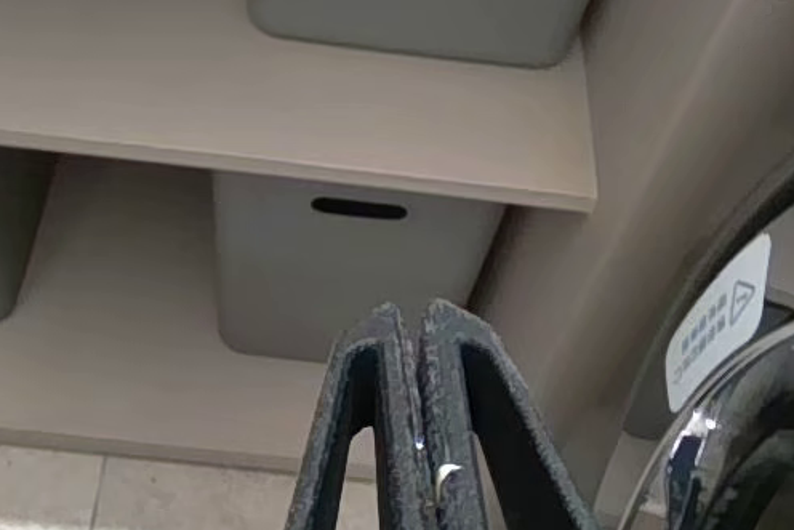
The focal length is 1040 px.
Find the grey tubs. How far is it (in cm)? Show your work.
Pixel: (324, 258)
Edges: (217, 261), (473, 289)
Size in pixels = √((473 - 217)² + (289 - 261)²) = 258 px
True size ≈ 23.1 cm
Depth = focal length · true size / size in pixels = 1040 · 23.1 / 258 = 93.1 cm
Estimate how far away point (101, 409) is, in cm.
102.1
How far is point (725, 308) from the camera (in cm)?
46.4
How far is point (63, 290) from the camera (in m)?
1.085
